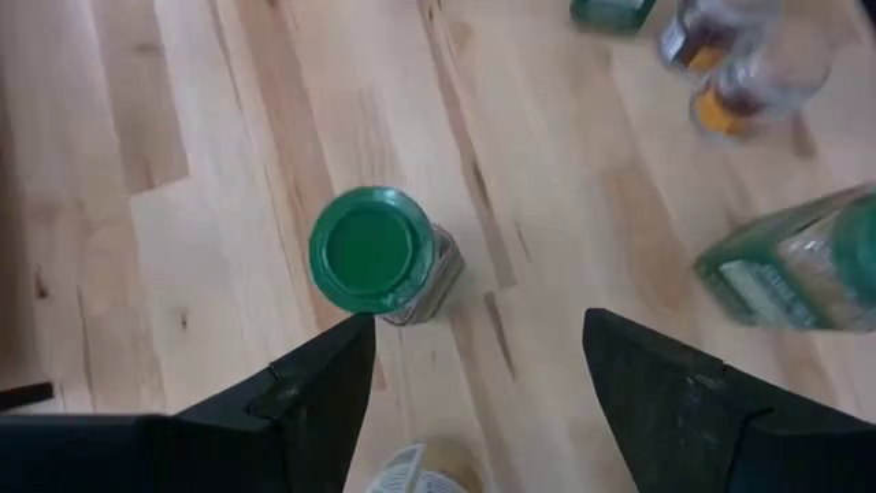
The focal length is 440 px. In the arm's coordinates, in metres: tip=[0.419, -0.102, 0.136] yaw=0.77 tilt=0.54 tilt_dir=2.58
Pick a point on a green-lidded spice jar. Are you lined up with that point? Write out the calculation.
Green-lidded spice jar: at (388, 264)
Where the gripper would land: (495, 328)
Error right in the image ~ -0.032 m
Error up in the image ~ 0.020 m
Image right, in the arm's axes = (cos(yaw), sin(yaw)) = (cos(0.77), sin(0.77)) = (0.718, 0.696)
Image up, in the arm's axes = (-sin(yaw), cos(yaw)) = (-0.696, 0.718)
Move = error right * image right + error up * image up = -0.032 * (0.718, 0.696) + 0.020 * (-0.696, 0.718) = (-0.037, -0.008) m
Target = tip + move = (0.419, -0.102) + (-0.037, -0.008) = (0.382, -0.110) m
Distance to move = sqrt((-0.037)**2 + (-0.008)**2) = 0.038 m
Lined up (within 0.02 m)? 0.038 >= 0.02, so no
